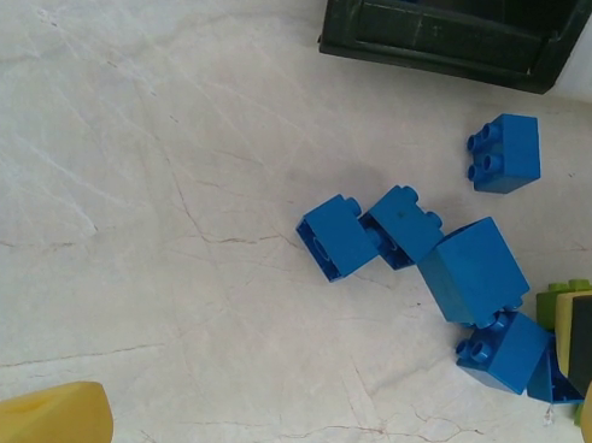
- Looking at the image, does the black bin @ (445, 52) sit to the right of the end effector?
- Yep.
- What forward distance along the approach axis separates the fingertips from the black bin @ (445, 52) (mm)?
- About 172 millimeters.
